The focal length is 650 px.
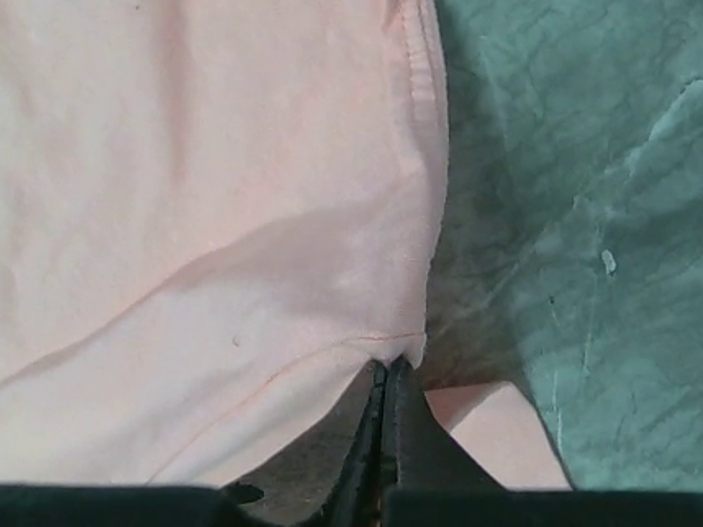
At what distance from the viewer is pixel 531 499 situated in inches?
1.27

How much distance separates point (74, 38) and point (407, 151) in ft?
0.39

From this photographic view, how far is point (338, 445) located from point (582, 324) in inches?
5.22

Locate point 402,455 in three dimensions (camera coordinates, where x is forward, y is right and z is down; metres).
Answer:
(0.088, 0.007, 0.027)

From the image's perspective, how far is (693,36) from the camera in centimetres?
17.5

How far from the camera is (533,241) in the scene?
200mm

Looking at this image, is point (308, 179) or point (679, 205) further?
point (308, 179)

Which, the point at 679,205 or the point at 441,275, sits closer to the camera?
the point at 679,205

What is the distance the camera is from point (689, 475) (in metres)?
0.20

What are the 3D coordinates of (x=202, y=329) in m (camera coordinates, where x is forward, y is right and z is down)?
(0.233, -0.052, 0.024)

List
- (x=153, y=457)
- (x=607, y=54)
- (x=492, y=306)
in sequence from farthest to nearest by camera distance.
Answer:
(x=153, y=457), (x=492, y=306), (x=607, y=54)

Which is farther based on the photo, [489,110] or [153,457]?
[153,457]

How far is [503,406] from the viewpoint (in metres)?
0.21

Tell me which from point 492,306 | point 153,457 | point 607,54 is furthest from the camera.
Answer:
point 153,457

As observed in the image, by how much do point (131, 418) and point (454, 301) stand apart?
133 millimetres

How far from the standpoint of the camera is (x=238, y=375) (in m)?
0.23

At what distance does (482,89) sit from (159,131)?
0.356 ft

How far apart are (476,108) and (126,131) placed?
0.389 ft

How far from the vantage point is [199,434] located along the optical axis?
0.24m

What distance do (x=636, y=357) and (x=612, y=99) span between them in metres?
0.08

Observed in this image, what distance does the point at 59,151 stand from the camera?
0.24 m

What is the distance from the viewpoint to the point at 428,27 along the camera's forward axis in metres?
0.19

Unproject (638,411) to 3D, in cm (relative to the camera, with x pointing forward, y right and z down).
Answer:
(20.3, 9.5, 4.9)
